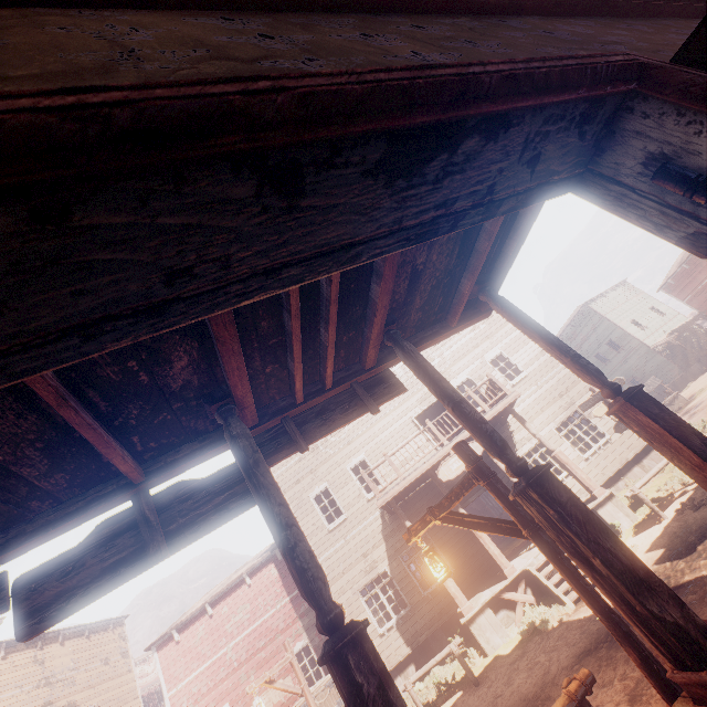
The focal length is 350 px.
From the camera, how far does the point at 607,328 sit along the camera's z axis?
35.7 m

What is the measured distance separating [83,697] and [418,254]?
27513 mm

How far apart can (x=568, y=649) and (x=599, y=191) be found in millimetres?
9147

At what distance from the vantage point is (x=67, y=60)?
2.88ft

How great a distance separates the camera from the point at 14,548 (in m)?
2.92

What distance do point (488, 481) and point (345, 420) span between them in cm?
176

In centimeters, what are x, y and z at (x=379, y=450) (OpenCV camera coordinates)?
(114, 426, 1558)

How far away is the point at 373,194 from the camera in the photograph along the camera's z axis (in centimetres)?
69

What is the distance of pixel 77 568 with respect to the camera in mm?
2971

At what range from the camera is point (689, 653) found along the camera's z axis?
232 centimetres

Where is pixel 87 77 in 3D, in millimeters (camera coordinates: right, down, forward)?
(-603, -626, 803)

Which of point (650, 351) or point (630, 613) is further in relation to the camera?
point (650, 351)

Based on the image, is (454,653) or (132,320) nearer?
(132,320)

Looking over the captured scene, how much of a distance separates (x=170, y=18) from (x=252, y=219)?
140 cm

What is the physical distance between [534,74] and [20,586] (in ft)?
14.7

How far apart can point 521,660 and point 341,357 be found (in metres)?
8.66

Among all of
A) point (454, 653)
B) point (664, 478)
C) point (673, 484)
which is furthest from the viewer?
point (664, 478)

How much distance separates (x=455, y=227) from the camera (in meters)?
0.91

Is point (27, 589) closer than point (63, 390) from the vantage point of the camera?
No

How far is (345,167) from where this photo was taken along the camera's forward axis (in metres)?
0.61

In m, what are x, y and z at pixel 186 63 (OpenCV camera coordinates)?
(-0.45, -0.78, 0.95)

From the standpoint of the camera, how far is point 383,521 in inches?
558

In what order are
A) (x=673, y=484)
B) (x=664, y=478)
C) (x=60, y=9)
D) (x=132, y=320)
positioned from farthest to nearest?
(x=664, y=478)
(x=673, y=484)
(x=60, y=9)
(x=132, y=320)
